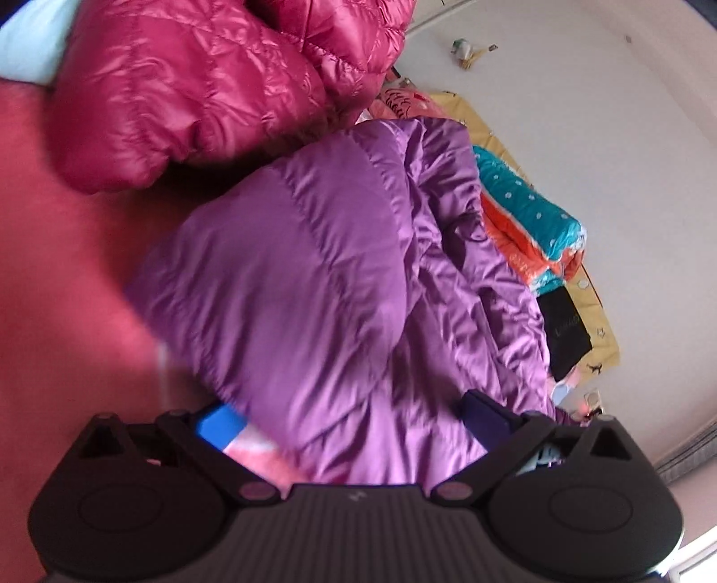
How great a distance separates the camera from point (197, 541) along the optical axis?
0.04 m

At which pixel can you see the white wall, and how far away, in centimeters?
[605,135], 129.3 centimeters

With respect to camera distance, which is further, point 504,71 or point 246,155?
point 504,71

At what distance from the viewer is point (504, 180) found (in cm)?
112.1

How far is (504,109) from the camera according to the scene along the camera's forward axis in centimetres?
158.7

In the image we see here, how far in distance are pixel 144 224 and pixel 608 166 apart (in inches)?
80.36

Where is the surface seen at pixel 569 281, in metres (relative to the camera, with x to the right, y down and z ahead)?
(1.060, -0.155, 1.413)

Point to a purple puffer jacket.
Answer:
(340, 251)

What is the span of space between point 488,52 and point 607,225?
136.9 centimetres

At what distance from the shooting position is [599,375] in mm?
1383

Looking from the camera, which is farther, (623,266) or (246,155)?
(623,266)

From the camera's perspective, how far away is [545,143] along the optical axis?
1490 mm

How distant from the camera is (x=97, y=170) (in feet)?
0.32

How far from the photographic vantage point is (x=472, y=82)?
1664 millimetres

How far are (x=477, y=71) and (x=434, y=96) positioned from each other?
38.6 cm

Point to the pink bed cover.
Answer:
(58, 277)

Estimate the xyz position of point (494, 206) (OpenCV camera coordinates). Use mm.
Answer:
(515, -396, 1130)

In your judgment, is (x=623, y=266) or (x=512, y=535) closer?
(x=512, y=535)

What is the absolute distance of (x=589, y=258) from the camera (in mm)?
1412

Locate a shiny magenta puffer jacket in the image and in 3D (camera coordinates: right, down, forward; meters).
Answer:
[192, 76], at (-0.072, -0.103, 0.105)

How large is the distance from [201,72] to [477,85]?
219.6 cm
